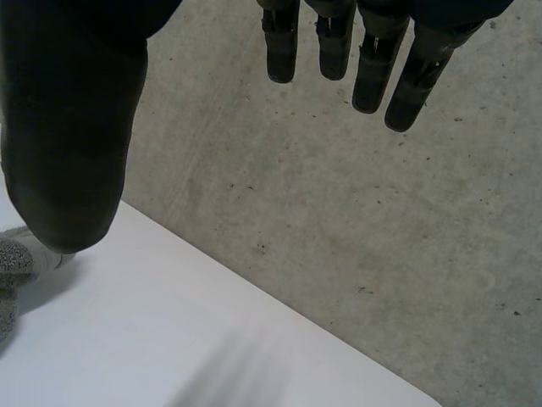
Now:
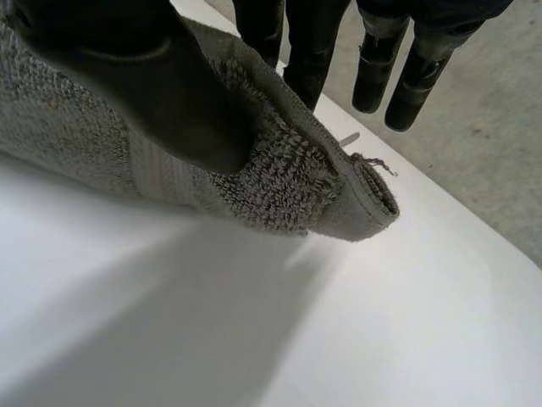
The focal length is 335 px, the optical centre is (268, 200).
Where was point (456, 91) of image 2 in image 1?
[337, 255]
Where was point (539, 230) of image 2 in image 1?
[434, 371]
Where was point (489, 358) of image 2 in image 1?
out of view
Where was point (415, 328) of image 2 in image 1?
out of view
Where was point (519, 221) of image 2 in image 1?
[417, 365]
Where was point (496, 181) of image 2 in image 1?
[389, 331]
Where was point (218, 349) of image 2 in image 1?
out of view
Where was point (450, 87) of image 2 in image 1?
[331, 253]
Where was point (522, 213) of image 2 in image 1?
[417, 357]
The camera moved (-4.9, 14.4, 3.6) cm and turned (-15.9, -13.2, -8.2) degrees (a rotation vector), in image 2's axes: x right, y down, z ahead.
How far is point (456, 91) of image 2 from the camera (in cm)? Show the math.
In image 1: (337, 255)
Lens distortion: small
Corrected for the turn = (337, 255) rotated by (15.9, 13.2, 8.2) degrees = (419, 178)
Shift in y = 178 - 91 = 87 px
Pixels from centre = 178 - 200 = -22 px
Depth = (focal length · move down - pixels from centre · move ahead) / shift = (335 · 14.4 - (-22) · 3.6) / 87 = (4824 - (-79.2)) / 87 = 4903.2 / 87 = 56.4 cm
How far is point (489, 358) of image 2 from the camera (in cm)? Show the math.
In image 1: out of view, so can't triangulate
Depth by eye ≈ 30.0 cm
